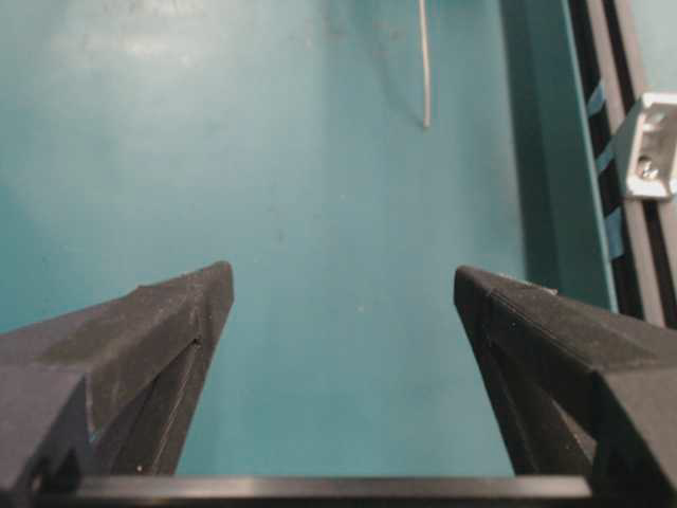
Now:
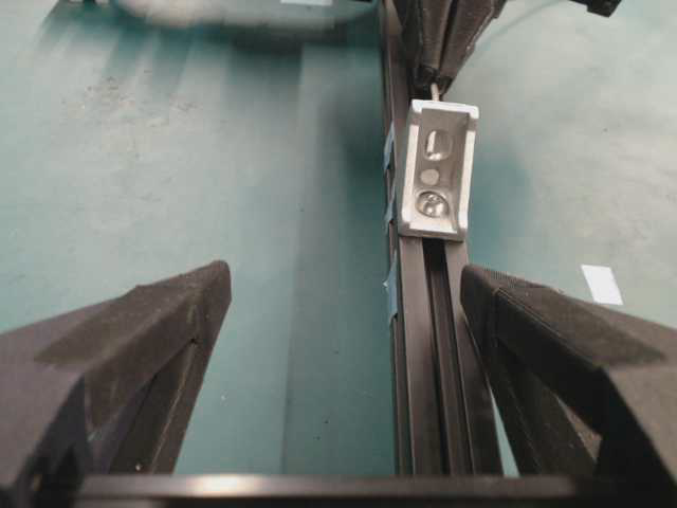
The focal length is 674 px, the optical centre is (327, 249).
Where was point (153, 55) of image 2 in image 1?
out of view
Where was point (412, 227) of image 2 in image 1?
[634, 193]
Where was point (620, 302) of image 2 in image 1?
out of view
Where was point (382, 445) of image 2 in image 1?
hidden
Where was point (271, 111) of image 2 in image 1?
[468, 35]
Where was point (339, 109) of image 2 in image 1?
[525, 28]
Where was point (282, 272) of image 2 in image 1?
[508, 203]
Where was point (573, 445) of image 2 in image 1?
on the gripper
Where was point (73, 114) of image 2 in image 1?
[304, 54]
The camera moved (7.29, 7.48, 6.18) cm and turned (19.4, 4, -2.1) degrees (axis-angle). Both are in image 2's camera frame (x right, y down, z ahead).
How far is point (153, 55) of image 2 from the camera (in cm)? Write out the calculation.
Match in image 1: out of view, so can't triangulate
Depth by eye ≈ 32.2 cm
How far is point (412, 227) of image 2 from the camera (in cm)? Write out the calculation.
Match in image 1: (634, 193)
Lens distortion: small
With the camera's turn undone = (634, 193) rotated by (-19.4, -4, 2.1) degrees = (585, 434)
Shift in y = 434 - 227 = 207 px
Pixels from centre = 434 - 249 = 185 px
Depth = (focal length × move down - pixels from centre × move ahead) / shift = (674 × 7.48 - 185 × 6.18) / 207 = (5041.52 - 1143.3) / 207 = 3898.22 / 207 = 18.8 cm
